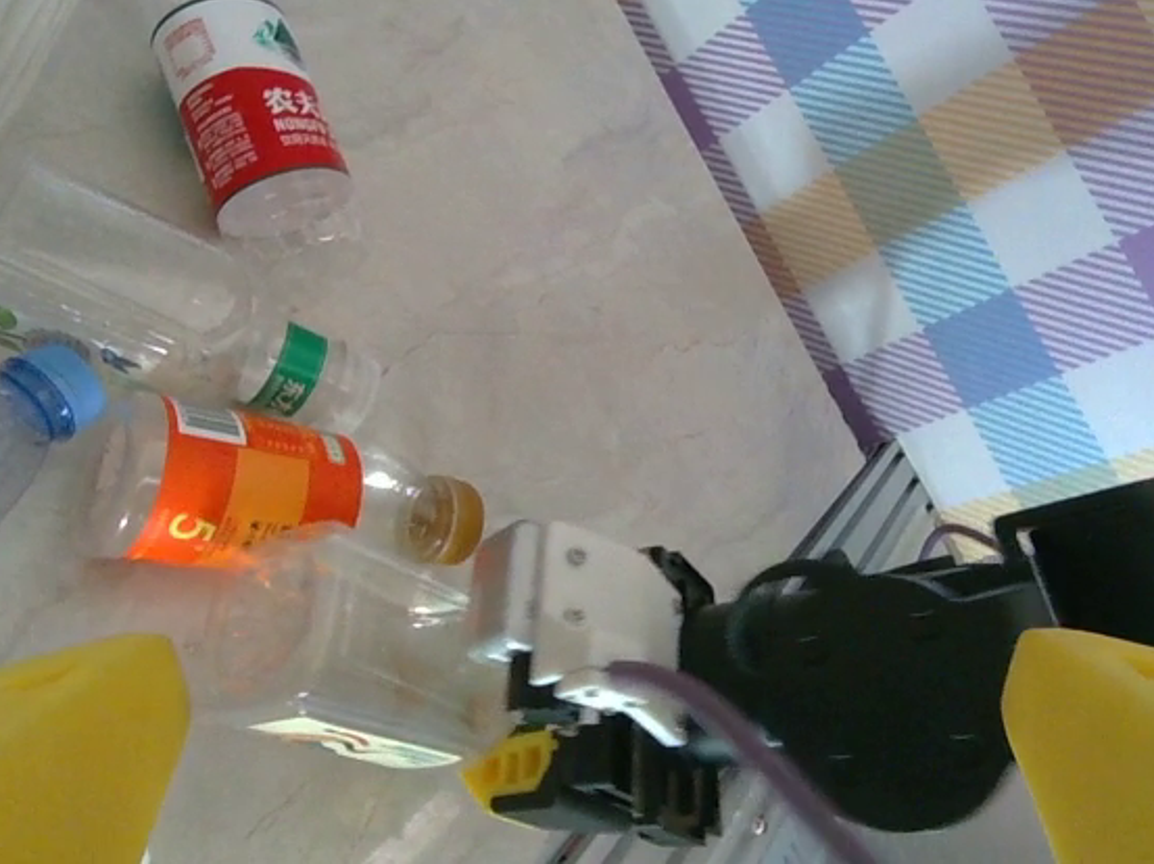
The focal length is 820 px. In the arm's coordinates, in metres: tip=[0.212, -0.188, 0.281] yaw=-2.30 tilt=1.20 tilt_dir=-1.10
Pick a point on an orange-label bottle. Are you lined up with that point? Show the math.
Orange-label bottle: pixel (249, 478)
Where the gripper would land if lowered straight down: (20, 834)
Gap right in the picture ≈ 0.021 m
Gap up in the picture ≈ 0.106 m
Picture right, in the arm's axes = (cos(yaw), sin(yaw)) = (cos(-2.30), sin(-2.30)) = (-0.666, -0.746)
Picture up, in the arm's axes = (-sin(yaw), cos(yaw)) = (0.746, -0.666)
Move = gap right × picture right + gap up × picture up = 0.021 × (-0.666, -0.746) + 0.106 × (0.746, -0.666) = (0.065, -0.086) m
Goal = tip + move = (0.212, -0.188) + (0.065, -0.086) = (0.277, -0.274) m
Distance to move = √(0.065² + (-0.086)²) = 0.108 m
Lined up (within 0.02 m)? 0.108 ≥ 0.02, so no
